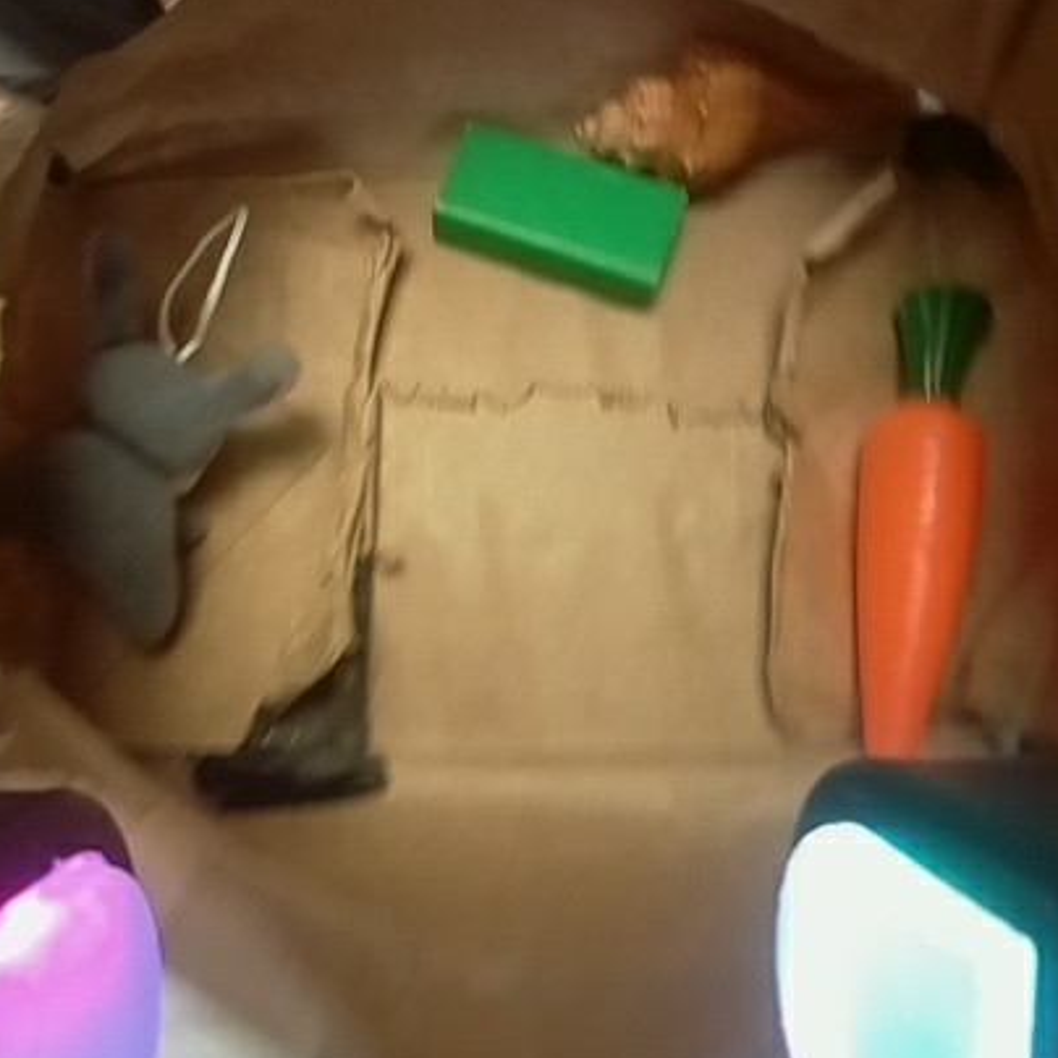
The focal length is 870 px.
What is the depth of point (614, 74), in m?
0.221
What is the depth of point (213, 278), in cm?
23.1
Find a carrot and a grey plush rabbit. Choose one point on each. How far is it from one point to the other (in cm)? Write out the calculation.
Carrot: pixel (917, 556), depth ≈ 20.6 cm
Grey plush rabbit: pixel (140, 464), depth ≈ 19.9 cm
Gap across the image ≈ 18.7 cm
Depth gap = 20.6 - 19.9 = 0.7 cm
Total distance = sqrt(gap across the image^2 + depth gap^2) = sqrt(18.7^2 + 0.7^2) = 18.7 cm
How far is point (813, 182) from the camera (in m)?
0.233
